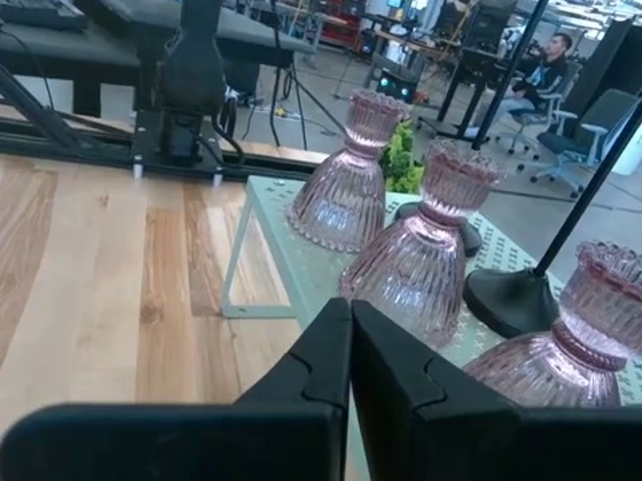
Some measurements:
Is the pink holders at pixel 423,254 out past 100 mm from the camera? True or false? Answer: true
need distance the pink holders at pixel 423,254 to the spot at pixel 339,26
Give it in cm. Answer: 570.2 cm
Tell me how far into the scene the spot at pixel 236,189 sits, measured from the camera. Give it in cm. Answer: 62.8 cm
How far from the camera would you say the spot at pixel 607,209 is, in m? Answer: 4.038 m
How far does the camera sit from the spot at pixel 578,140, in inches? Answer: 177.3 in
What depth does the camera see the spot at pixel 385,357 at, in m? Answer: 0.074 m
